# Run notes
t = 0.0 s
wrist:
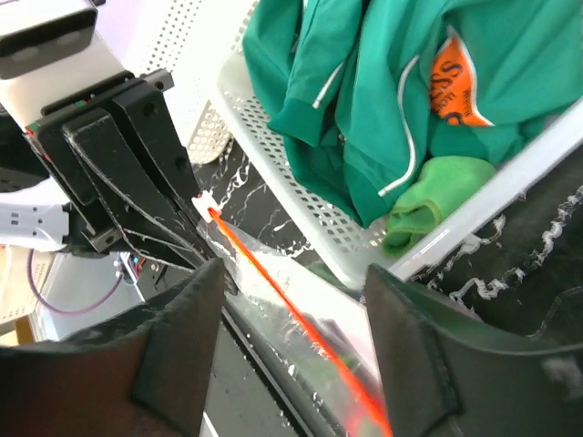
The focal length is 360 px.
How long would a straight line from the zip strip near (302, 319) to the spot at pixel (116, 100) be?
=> 14.1 cm
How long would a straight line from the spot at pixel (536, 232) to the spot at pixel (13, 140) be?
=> 40.9 cm
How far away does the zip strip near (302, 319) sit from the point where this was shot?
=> 16.9 cm
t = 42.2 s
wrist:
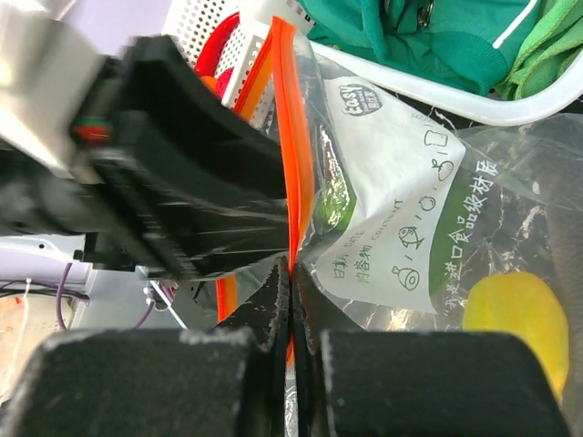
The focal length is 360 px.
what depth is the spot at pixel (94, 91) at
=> 13.7 cm
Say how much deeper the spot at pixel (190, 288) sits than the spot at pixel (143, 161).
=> 40.1 cm
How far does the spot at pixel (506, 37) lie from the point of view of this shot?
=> 24.2 cm
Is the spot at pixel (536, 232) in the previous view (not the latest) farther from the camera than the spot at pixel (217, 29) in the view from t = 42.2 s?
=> No
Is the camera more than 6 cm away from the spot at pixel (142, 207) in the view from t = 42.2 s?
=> Yes
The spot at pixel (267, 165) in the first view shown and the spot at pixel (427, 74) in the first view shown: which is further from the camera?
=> The spot at pixel (267, 165) in the first view shown
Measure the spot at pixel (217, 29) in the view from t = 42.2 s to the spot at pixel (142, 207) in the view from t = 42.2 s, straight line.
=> 52.2 cm
